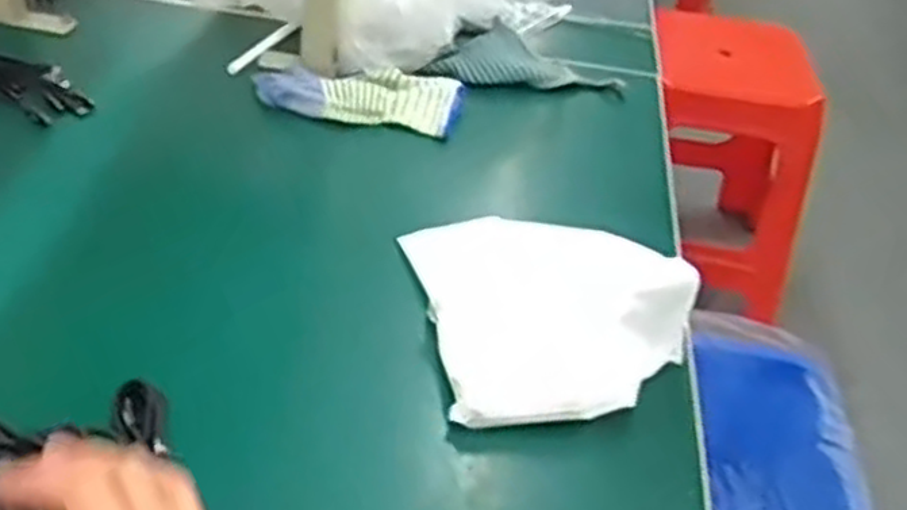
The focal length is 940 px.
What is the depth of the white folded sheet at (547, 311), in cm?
64.0
